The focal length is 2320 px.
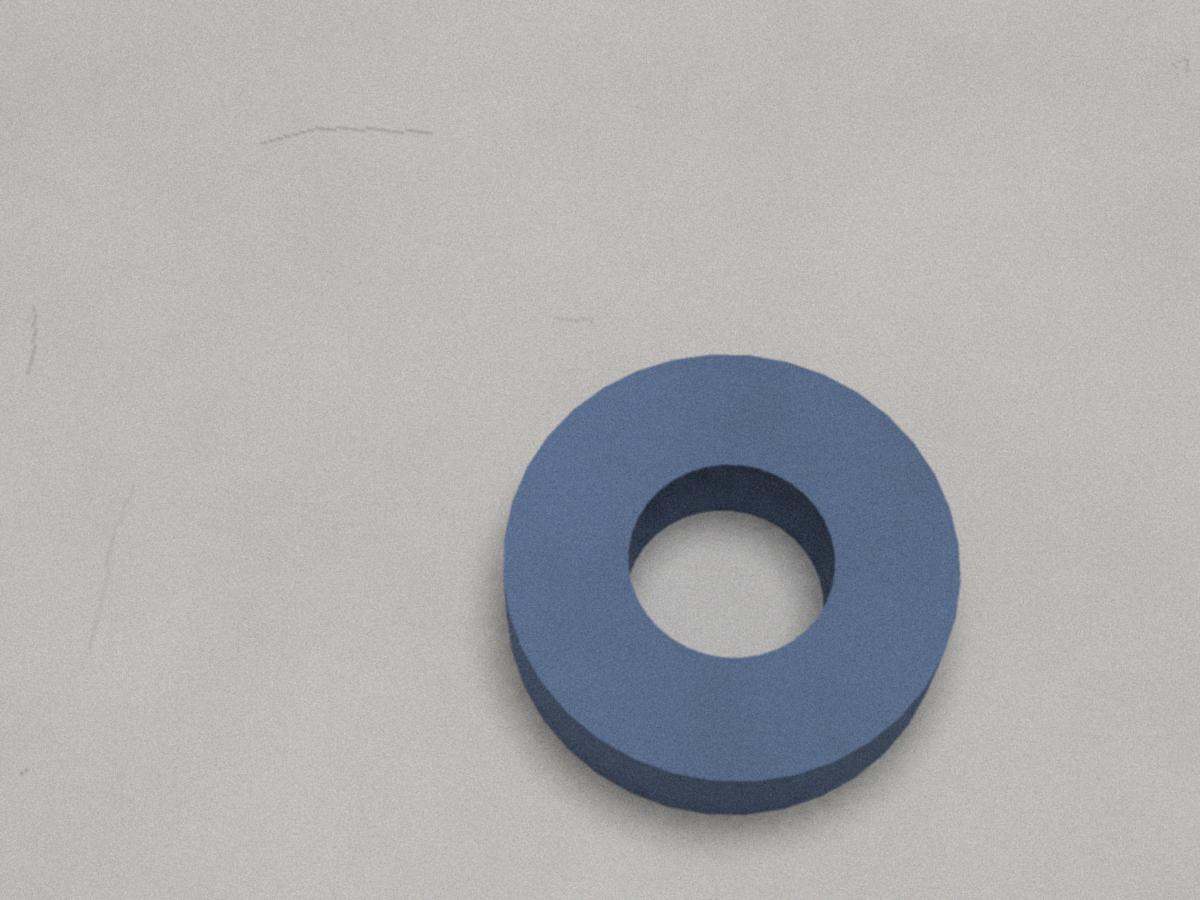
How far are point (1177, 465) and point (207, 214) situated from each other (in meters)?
0.171

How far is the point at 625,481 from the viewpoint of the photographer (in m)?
0.363

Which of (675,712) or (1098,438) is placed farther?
(1098,438)

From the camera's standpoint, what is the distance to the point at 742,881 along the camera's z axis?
1.169 feet

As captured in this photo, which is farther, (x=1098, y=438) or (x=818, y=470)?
(x=1098, y=438)

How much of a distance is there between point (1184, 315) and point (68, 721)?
0.650ft

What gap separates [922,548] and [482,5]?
0.444ft

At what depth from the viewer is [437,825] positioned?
1.180ft

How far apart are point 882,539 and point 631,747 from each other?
5.2 cm

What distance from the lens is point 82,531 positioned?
1.243 ft

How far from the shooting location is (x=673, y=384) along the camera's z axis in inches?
14.55

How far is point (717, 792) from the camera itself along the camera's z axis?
349mm

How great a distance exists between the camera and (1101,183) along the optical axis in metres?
0.408

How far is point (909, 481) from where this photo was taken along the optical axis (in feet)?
1.192

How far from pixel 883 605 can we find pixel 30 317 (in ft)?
0.503

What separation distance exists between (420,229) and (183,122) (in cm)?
4.8

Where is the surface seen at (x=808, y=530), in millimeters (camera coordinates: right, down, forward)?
(33, 13, 371)

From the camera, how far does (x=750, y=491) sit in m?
0.373

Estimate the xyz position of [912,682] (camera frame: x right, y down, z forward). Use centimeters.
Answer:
(4.7, 3.5, 35.0)

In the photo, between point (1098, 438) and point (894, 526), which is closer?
point (894, 526)

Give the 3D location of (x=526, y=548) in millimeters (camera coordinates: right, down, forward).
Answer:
(-11, 15, 358)
